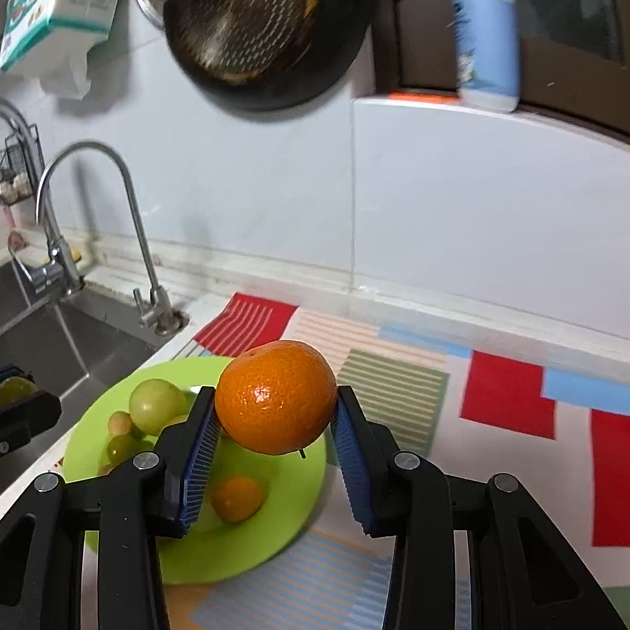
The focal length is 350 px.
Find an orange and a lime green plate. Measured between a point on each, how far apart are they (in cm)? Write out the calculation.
Orange: pixel (275, 398), depth ≈ 9.9 cm
Lime green plate: pixel (215, 550), depth ≈ 18.5 cm
Difference across the image ≈ 14.3 cm
Depth difference = 18.5 - 9.9 = 8.6 cm
Total distance = √(difference across the image² + depth difference²) = √(14.3² + 8.6²) = 16.7 cm
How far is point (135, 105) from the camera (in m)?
0.402
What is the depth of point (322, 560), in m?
0.185
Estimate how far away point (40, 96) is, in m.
0.495
